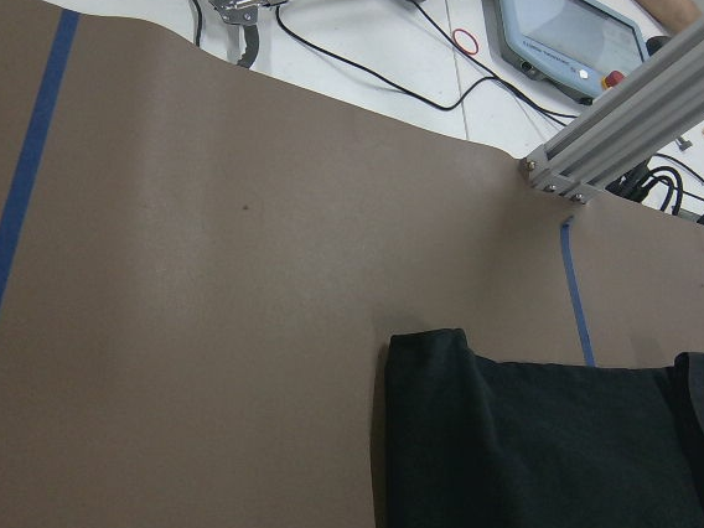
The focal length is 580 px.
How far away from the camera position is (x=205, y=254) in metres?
0.331

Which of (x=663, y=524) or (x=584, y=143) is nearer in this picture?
(x=663, y=524)

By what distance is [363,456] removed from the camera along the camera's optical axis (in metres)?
0.323

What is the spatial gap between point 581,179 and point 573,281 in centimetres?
8.8

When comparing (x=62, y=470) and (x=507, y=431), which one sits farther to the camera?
(x=507, y=431)

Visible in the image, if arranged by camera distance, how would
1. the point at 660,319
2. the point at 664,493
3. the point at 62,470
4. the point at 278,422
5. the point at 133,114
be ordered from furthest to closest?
1. the point at 660,319
2. the point at 664,493
3. the point at 133,114
4. the point at 278,422
5. the point at 62,470

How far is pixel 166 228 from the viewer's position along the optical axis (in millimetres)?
327

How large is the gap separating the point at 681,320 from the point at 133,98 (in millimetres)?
489

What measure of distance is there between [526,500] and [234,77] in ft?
1.087

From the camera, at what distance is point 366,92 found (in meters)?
0.625

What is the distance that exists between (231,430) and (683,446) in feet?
1.166

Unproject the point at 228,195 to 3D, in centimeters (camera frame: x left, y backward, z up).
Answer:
(7.6, -35.6, 4.3)

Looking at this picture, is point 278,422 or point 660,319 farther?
point 660,319

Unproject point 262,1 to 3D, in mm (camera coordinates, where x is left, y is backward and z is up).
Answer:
(88, -568, 257)

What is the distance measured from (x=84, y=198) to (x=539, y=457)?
31.6cm

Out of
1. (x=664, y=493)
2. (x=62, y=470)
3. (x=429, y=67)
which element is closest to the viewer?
(x=62, y=470)

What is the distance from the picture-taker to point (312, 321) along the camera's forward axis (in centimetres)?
34.5

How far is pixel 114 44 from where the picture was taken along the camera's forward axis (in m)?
0.363

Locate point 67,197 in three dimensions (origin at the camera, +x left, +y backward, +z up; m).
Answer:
(0.152, -0.308, 0.036)

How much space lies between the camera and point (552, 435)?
38.4 centimetres

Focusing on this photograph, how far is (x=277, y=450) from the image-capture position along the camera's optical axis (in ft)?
0.986

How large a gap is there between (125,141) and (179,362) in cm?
13.7

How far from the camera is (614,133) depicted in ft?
1.454
